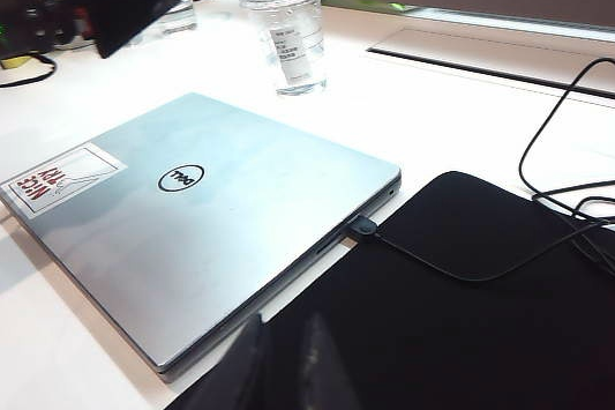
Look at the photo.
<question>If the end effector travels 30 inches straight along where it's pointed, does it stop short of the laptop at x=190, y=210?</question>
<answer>Nope</answer>
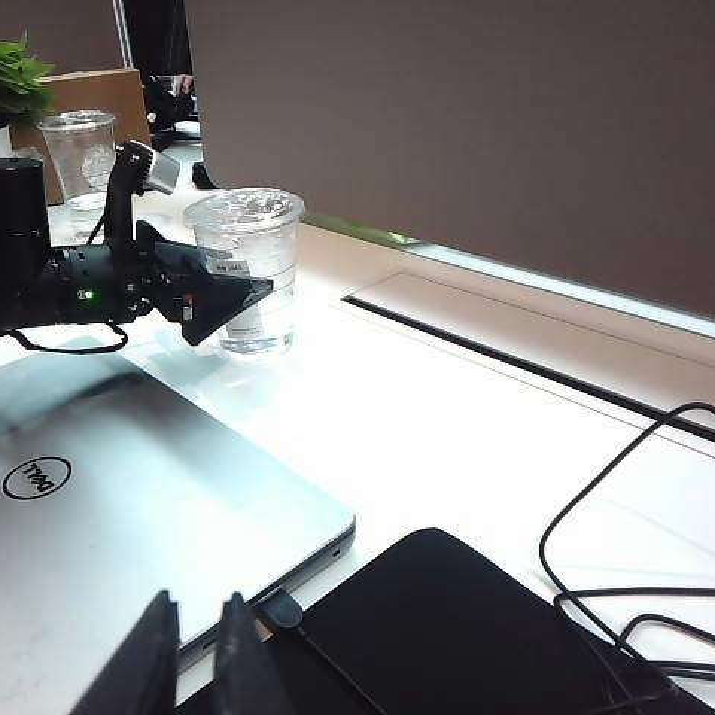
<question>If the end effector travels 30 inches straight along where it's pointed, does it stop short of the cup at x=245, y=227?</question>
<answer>Nope</answer>
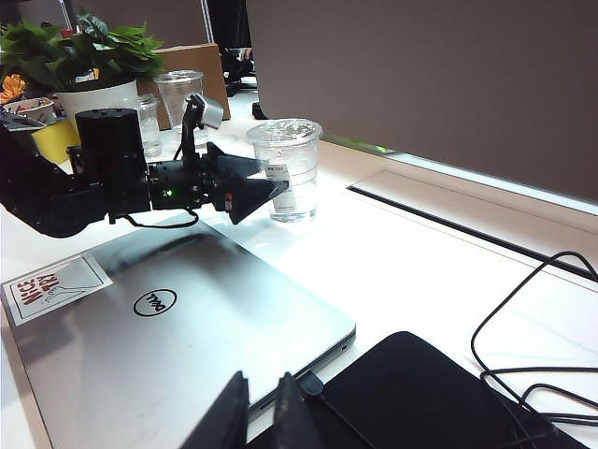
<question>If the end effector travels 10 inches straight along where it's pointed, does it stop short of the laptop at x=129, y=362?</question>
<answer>Nope</answer>
